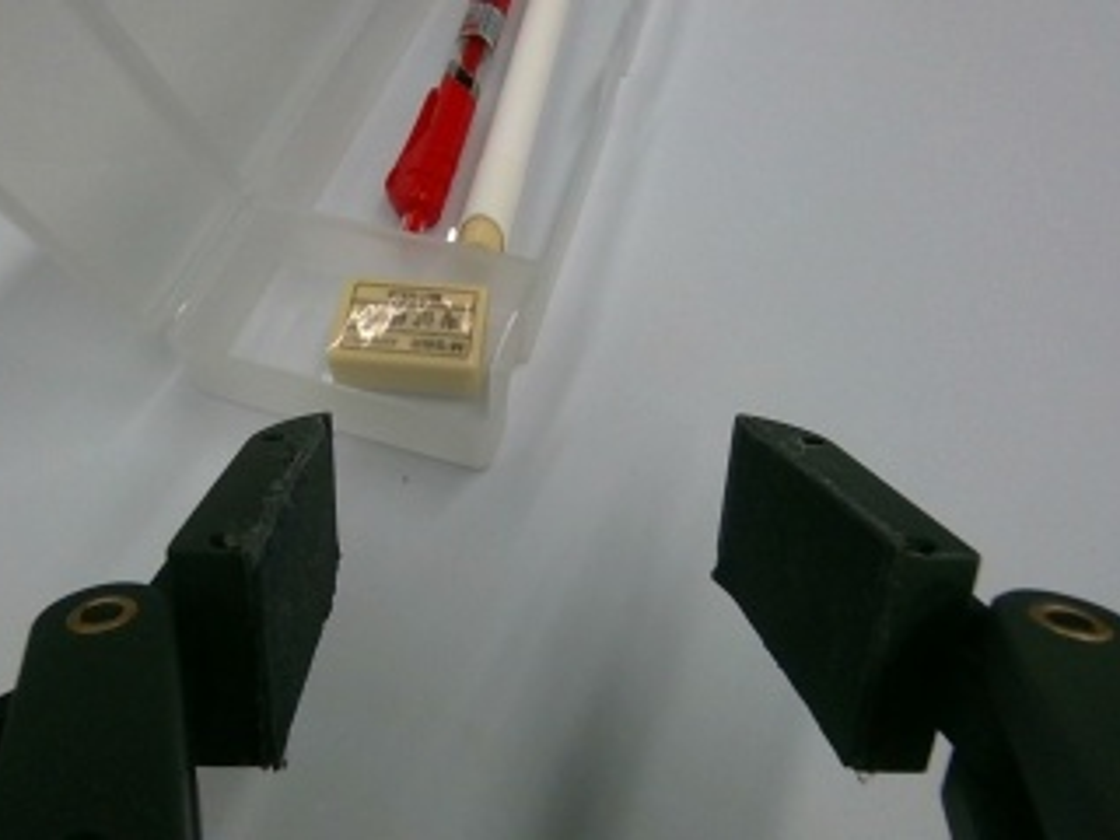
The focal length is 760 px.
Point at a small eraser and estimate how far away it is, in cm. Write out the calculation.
Pixel: (407, 344)
Endpoints: (335, 332), (485, 341)
Size in the image = √((485 - 335)² + (341 - 332)²) = 150 px
Real size ≈ 3.2 cm
Depth = focal length × real size / size in the image = 760 × 3.2 / 150 = 16.2 cm
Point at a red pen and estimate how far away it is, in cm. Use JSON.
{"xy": [421, 176], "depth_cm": 19.0}
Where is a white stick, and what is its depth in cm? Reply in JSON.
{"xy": [495, 197], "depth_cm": 18.2}
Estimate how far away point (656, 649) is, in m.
0.138
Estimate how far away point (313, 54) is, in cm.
22.9
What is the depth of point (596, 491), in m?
0.155
